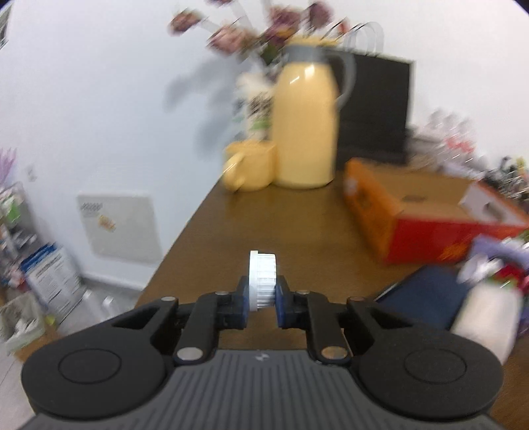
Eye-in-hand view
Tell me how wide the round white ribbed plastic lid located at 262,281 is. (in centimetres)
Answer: 1.6 cm
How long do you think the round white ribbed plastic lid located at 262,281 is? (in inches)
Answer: 1.2 in
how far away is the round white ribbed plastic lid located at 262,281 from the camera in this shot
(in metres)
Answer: 0.132 m
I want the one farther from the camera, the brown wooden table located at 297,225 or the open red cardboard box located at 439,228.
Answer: the brown wooden table
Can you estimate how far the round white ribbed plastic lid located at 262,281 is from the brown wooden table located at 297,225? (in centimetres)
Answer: 24.0 cm
